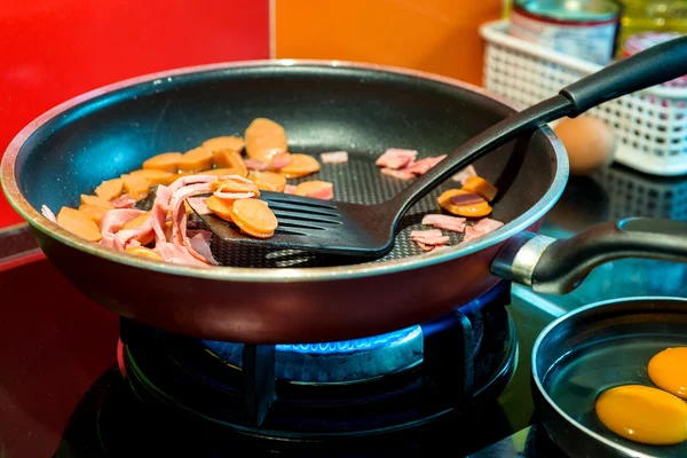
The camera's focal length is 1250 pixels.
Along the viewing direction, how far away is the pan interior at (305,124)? Around 77.9 cm.
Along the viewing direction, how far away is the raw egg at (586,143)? Around 81.5 cm.
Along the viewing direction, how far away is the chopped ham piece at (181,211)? Around 61.5 cm.
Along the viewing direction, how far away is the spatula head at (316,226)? Around 61.6 cm.
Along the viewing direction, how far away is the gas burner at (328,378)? Around 60.0 cm.
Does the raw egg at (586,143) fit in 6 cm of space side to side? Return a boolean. True
